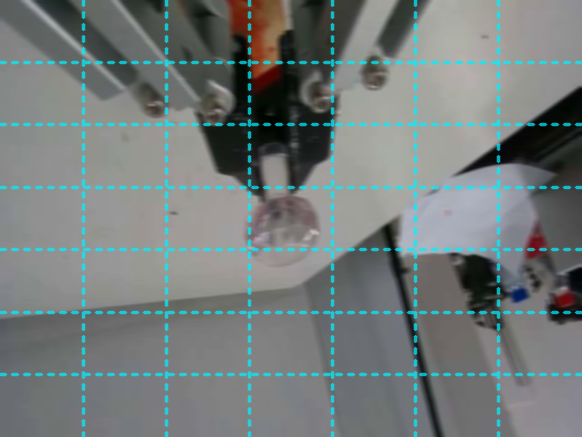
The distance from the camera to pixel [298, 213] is 11 centimetres.
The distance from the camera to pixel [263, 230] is 11 centimetres.
